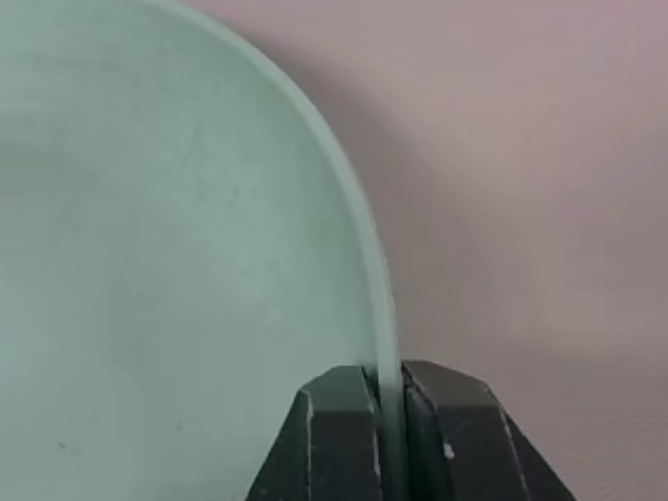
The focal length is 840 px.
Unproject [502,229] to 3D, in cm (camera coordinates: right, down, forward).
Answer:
(2.5, -0.3, 12.9)

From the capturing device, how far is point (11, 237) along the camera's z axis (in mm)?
138

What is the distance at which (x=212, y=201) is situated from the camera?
129mm

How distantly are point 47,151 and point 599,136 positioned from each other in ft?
0.297

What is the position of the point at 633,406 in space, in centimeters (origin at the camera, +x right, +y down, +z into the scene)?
(4.0, 2.1, 11.4)

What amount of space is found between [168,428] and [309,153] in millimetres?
44

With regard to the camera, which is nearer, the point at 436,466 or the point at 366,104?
the point at 436,466

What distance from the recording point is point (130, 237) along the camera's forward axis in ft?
0.436

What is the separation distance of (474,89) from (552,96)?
0.49 inches

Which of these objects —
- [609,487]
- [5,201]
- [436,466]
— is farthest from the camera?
[5,201]

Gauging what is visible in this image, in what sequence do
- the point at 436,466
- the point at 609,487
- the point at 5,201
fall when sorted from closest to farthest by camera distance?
the point at 436,466, the point at 609,487, the point at 5,201

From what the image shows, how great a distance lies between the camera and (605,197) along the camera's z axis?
0.127 m

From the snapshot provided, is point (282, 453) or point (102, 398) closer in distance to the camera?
point (282, 453)

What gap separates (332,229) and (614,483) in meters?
0.050

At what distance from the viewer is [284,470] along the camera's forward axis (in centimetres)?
7.4

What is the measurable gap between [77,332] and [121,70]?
4.3 cm

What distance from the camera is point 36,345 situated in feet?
0.416

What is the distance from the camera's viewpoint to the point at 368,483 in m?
0.071

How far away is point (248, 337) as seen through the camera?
0.120 metres

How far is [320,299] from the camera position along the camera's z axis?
0.373ft

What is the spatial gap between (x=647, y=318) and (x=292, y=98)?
0.191 feet

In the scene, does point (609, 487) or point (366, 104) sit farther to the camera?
point (366, 104)

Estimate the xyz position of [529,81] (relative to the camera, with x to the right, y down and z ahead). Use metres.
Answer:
(0.032, -0.027, 0.140)
